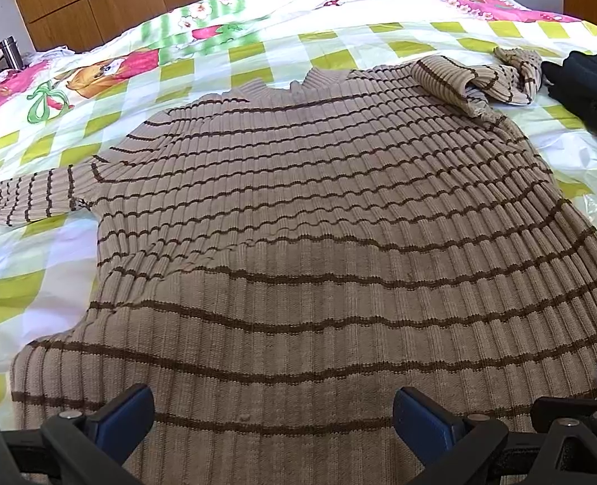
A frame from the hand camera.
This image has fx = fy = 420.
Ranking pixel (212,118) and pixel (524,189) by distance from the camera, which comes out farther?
pixel (212,118)
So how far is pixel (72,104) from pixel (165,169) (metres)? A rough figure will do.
approximately 0.42 meters
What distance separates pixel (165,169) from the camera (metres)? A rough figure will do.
approximately 0.37 meters
